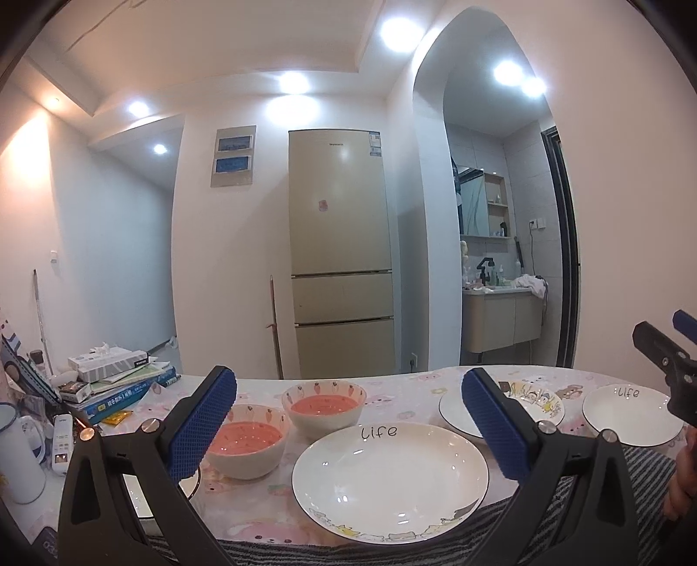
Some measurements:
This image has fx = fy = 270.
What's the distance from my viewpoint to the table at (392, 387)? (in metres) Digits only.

0.52

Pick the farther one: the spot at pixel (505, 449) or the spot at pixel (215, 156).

spot at pixel (215, 156)

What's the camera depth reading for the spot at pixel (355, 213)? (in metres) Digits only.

1.35

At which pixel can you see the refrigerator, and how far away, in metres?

(342, 257), 1.35 meters

